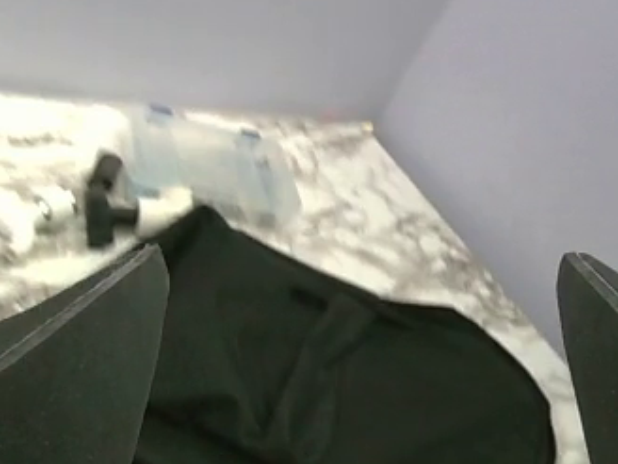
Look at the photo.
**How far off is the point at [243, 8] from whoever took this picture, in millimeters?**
949 millimeters

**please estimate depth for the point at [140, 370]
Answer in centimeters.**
13.9 centimeters

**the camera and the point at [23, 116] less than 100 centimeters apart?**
yes

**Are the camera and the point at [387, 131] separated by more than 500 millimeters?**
yes

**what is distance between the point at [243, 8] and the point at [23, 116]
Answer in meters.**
0.298 meters

